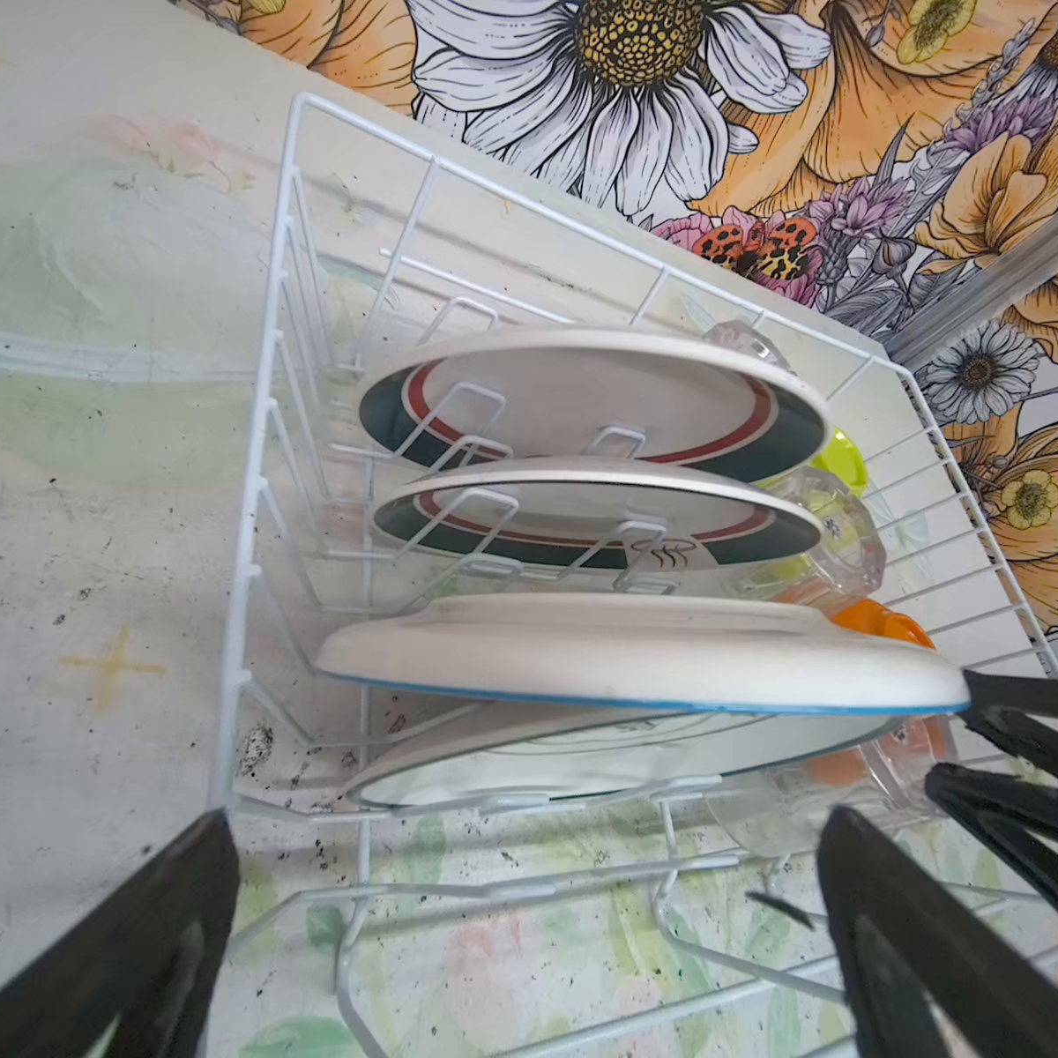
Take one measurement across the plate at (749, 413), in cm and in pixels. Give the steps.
Physical size: about 16.7 cm
Edge pixels: (358, 389), (825, 411)
Size in pixels = sqrt((825 - 358)^2 + (411 - 389)^2) = 468 px
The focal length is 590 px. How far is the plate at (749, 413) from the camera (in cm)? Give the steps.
Distance from the camera = focal length * physical size / size in pixels = 590 * 16.7 / 468 = 21.1 cm
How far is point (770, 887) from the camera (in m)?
0.323
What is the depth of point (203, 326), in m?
0.307
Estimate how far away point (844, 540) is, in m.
0.303
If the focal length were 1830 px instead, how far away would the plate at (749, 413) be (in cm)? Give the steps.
Distance from the camera = focal length * physical size / size in pixels = 1830 * 16.7 / 468 = 65.3 cm
